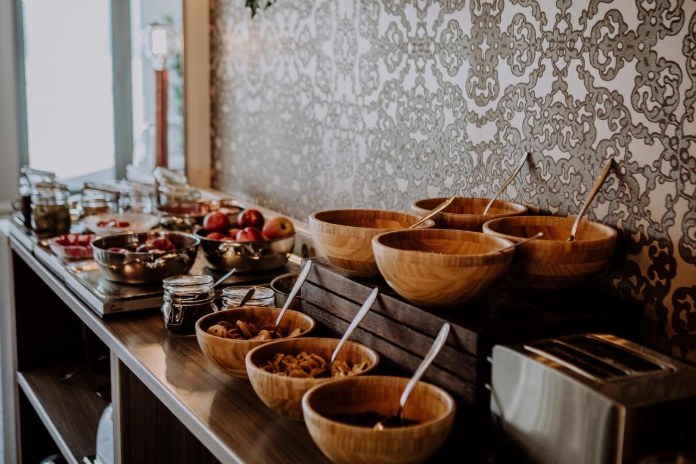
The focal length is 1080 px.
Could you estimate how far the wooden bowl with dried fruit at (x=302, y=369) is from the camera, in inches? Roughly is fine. 61 inches
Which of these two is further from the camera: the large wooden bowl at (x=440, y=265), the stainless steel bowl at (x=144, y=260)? the stainless steel bowl
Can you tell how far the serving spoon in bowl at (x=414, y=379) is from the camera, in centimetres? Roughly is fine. 142 centimetres
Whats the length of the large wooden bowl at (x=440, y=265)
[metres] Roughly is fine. 0.18 metres
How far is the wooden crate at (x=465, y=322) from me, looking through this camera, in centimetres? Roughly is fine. 148 centimetres
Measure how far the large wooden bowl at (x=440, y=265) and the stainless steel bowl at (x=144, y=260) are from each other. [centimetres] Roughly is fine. 85 centimetres
